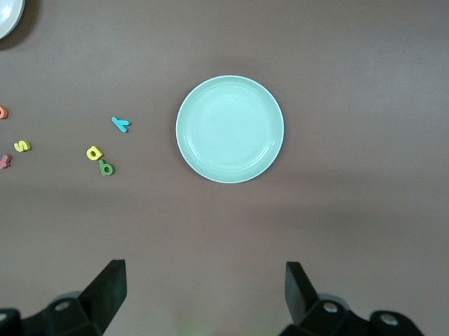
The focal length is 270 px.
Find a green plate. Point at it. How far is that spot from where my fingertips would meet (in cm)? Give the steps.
Where the fingertips would meet: pixel (208, 267), depth: about 16.4 cm
Green plate: pixel (229, 122), depth: about 51.4 cm
Forward = object depth - fingertip depth = 51.4 - 16.4 = 35.0 cm
Right of the fingertips: about 1.7 cm
Down from the fingertips: about -14.9 cm
Straight-line distance = sqrt(forward^2 + right^2 + down^2) = sqrt(35.0^2 + 1.7^2 + (-14.9)^2) = 38.1 cm
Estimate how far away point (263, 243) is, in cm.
57.9
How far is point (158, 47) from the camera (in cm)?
49.1
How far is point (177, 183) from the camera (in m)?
0.550
